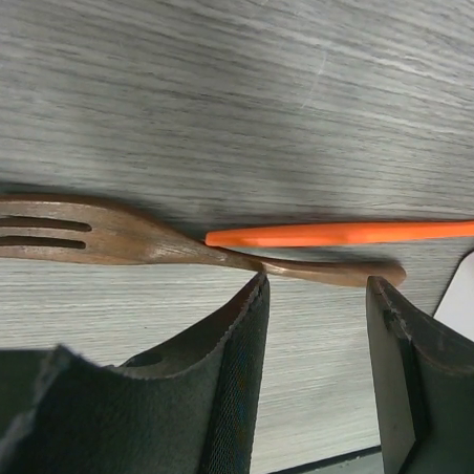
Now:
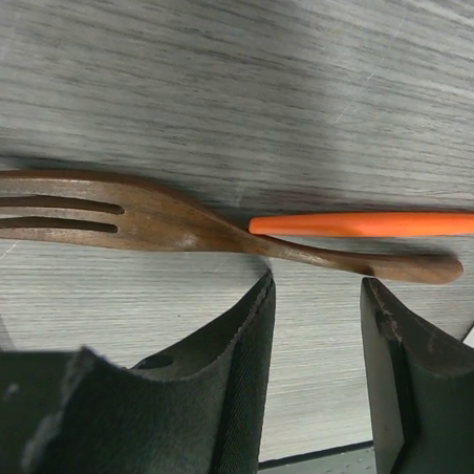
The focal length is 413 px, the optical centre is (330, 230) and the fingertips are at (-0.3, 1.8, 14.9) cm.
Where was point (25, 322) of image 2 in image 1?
out of view
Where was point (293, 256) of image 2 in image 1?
[248, 266]
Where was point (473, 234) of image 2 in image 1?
[412, 241]
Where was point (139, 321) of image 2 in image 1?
[108, 334]
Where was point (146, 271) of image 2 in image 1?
[113, 284]
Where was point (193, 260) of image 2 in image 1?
[156, 273]
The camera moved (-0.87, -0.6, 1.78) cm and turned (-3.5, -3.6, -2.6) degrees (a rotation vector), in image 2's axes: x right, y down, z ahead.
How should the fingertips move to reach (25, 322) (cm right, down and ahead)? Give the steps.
In image 1: out of view, so can't triangulate
Estimated depth ≈ 13.1 cm
Right of the camera = (x - centre x) · depth / focal length = (25 - 330) · 13.1 / 413 = -9.7 cm
Down from the camera = (y - centre y) · depth / focal length = (322 - 230) · 13.1 / 413 = 2.9 cm
Offset = (right, down, depth) - fingertips = (-9.7, 2.9, 13.1) - (-0.3, 1.8, 14.9) = (-9.4, 1.1, -1.8) cm
Would closing now pinch that exact spot? no
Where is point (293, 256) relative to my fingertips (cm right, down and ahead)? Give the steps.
In image 1: (248, 266)
Lens distortion: small
Without the rotation = (248, 266) rotated by (3.5, 3.6, 2.6) degrees = (274, 237)
Parallax in x = 274 - 293 = -19 px
Pixels from centre = 274 - 330 = -56 px
Depth = (focal length · move right - pixels from centre · move ahead) / parallax = (413 · (-0.87) - (-56) · 1.78) / (-19) = (-359.31 - (-99.68)) / (-19) = -259.63 / (-19) = 13.7 cm
Right of the camera = (x - centre x) · depth / focal length = (293 - 330) · 13.7 / 413 = -1.2 cm
Down from the camera = (y - centre y) · depth / focal length = (256 - 230) · 13.7 / 413 = 0.9 cm
Offset = (right, down, depth) - fingertips = (-1.2, 0.9, 13.7) - (-0.3, 1.8, 14.9) = (-0.9, -0.9, -1.2) cm
Would closing now pinch that exact spot? maybe
